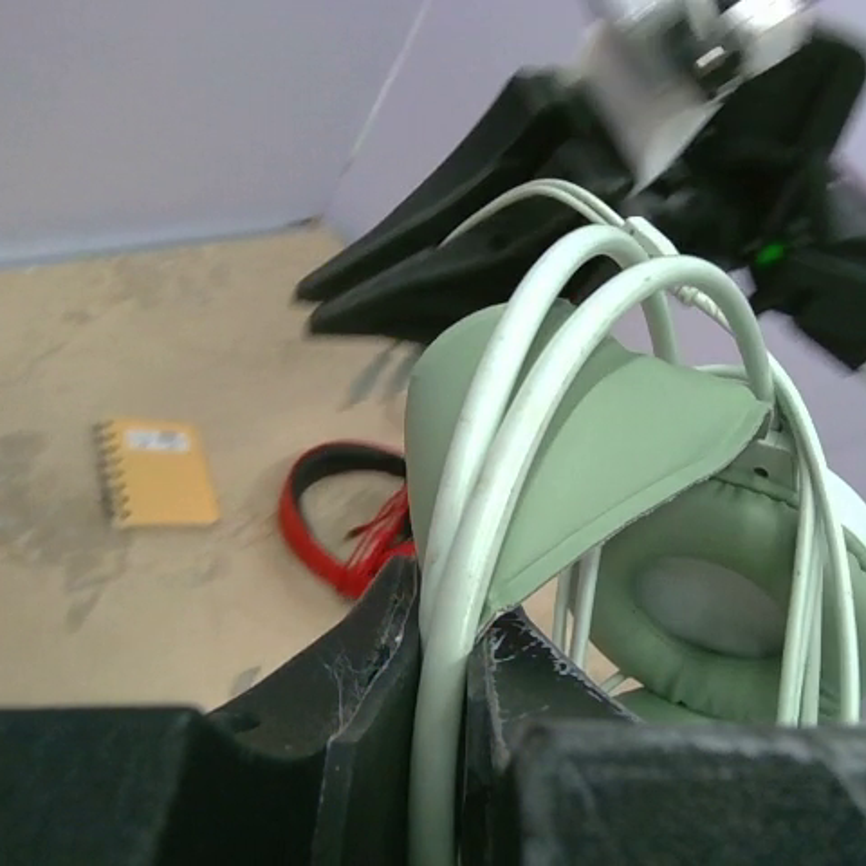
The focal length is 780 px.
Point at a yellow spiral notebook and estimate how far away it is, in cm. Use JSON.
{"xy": [157, 488], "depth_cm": 62.0}
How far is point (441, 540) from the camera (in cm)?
10.6
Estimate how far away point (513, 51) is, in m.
0.866
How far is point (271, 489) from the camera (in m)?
0.695
